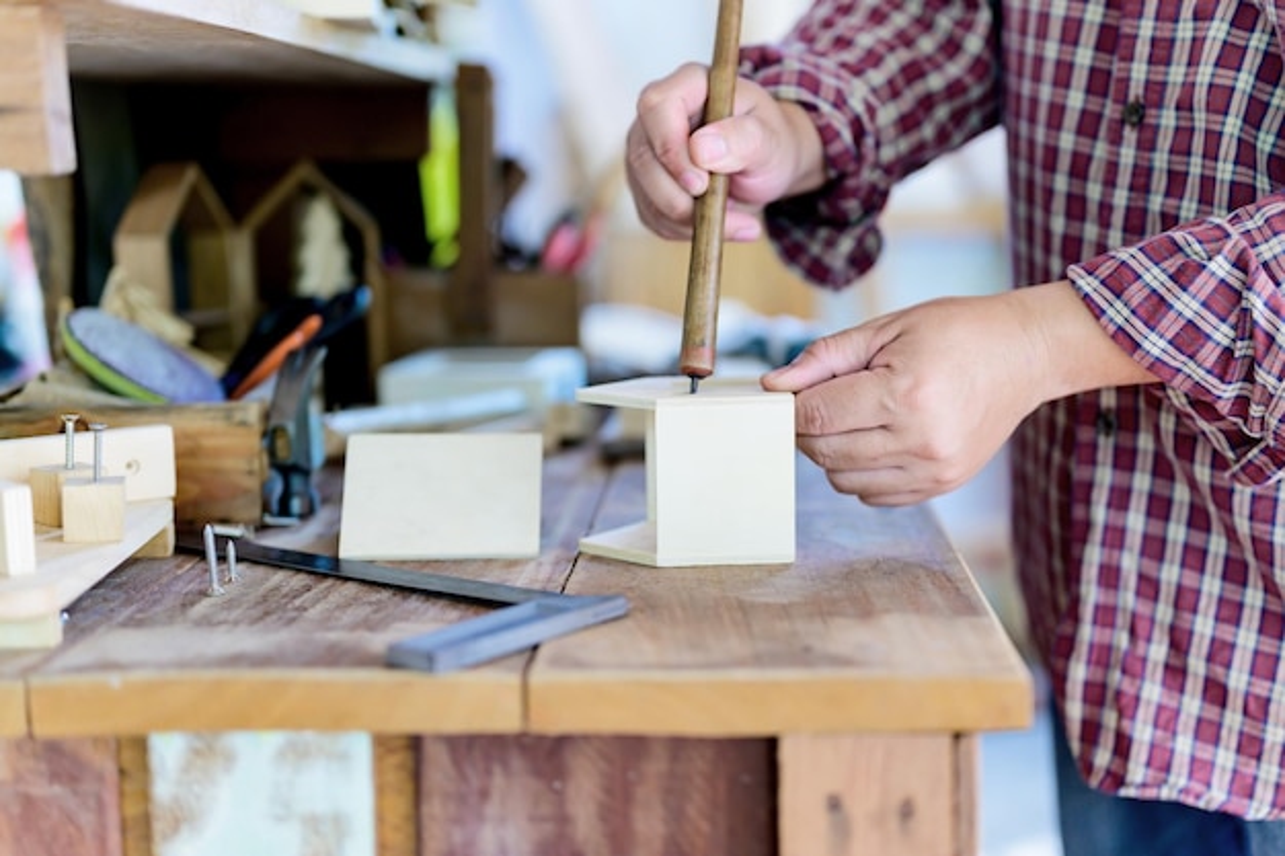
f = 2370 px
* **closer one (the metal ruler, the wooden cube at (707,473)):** the metal ruler
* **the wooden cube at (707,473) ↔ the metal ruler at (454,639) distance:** 0.25 m
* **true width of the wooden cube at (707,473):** 0.10 m
